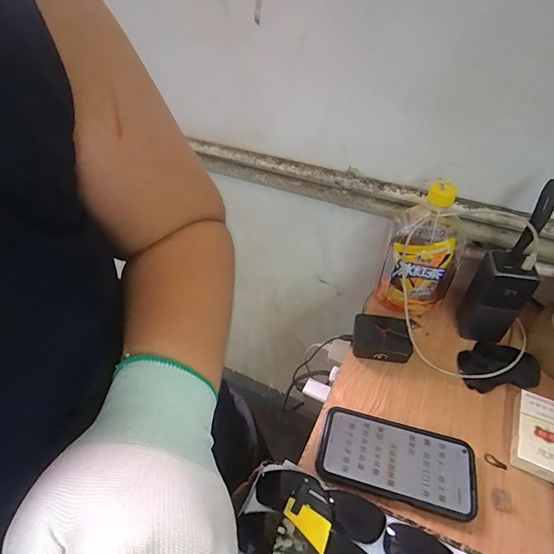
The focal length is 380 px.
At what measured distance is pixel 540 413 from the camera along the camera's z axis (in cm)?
44.5

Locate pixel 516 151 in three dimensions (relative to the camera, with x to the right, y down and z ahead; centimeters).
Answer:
(31.5, -16.5, 50.4)

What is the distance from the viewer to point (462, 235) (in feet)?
1.734

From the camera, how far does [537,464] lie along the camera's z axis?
41.0 centimetres

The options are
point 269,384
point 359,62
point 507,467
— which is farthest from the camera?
point 269,384

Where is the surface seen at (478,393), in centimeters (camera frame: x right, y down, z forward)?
(25.7, 14.8, 48.8)

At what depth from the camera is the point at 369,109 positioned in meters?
0.525

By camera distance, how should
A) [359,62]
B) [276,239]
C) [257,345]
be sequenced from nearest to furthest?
[359,62] < [276,239] < [257,345]

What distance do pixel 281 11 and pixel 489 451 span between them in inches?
22.44

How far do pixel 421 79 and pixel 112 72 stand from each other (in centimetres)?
35.1

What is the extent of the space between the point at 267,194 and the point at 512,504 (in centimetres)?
54.5

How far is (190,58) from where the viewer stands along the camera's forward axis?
0.573m

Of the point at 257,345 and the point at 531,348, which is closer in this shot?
the point at 531,348

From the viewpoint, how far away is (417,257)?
49.0 cm

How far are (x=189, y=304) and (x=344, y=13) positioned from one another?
369 mm

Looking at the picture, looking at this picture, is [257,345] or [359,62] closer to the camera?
[359,62]

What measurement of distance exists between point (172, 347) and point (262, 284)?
0.657 metres

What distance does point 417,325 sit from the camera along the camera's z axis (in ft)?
1.858

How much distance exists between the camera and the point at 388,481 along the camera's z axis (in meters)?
0.404

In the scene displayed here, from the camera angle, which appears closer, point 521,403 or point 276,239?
point 521,403

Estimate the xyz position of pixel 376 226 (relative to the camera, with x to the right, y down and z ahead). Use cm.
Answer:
(15.9, -8.1, 61.4)

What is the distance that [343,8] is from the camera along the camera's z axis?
414 millimetres

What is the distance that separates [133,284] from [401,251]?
0.344 m
